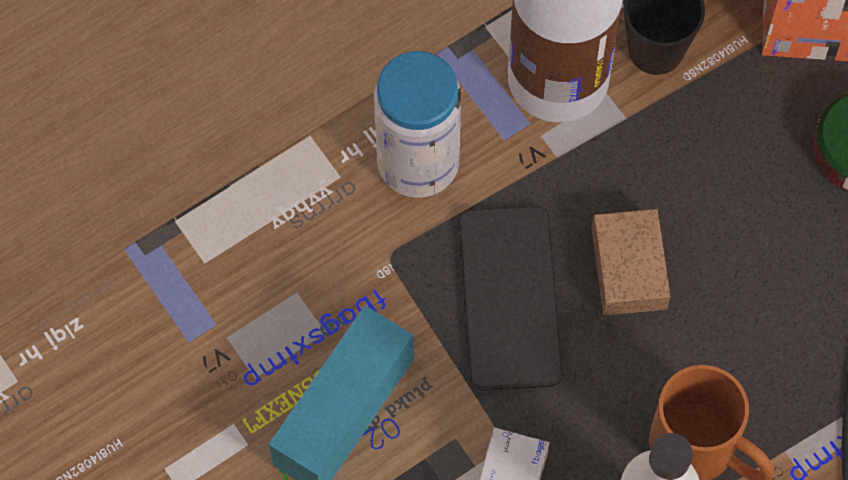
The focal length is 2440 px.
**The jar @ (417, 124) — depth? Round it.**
1.9 m

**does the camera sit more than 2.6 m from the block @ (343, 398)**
no

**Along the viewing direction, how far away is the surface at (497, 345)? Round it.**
2.0 m

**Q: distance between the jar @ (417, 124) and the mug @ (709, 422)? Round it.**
0.3 m

